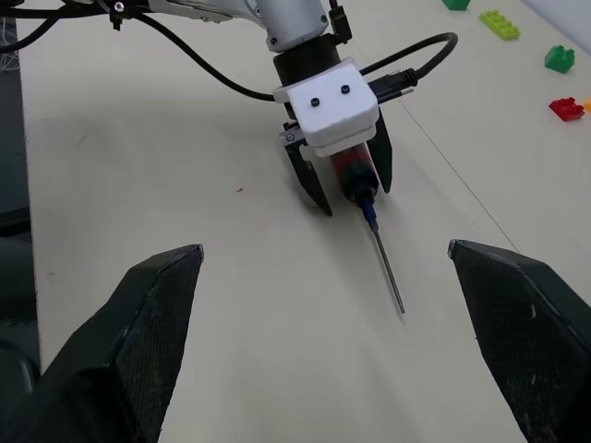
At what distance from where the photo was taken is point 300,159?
0.941ft

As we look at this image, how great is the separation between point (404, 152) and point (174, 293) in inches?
13.72

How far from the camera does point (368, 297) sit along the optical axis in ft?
0.933

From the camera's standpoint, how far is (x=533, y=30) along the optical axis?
23.29 inches

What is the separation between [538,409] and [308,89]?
0.212 meters

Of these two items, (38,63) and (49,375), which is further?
(38,63)

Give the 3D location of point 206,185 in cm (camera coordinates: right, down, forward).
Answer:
(-7.5, -3.3, 32.1)

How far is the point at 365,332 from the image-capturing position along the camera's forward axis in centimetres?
26.8

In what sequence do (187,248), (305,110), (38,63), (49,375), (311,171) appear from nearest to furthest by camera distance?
(49,375), (187,248), (305,110), (311,171), (38,63)

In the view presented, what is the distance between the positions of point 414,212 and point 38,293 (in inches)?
12.24

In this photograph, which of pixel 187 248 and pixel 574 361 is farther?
pixel 187 248

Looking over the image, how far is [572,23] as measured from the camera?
0.589m

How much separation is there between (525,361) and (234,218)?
0.256 metres

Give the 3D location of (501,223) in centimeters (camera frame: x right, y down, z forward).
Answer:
(20.6, 0.2, 35.4)

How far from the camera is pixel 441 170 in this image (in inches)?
14.96

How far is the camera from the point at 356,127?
0.226 metres

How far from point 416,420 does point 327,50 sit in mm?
260

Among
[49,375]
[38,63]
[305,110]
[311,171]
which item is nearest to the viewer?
[49,375]

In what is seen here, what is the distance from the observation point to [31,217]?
0.284 metres

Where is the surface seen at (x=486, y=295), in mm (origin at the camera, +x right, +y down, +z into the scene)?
(45, 17, 84)

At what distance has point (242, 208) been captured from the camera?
0.313 m

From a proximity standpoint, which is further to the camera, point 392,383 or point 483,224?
point 483,224

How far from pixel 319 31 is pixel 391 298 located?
20.4 cm
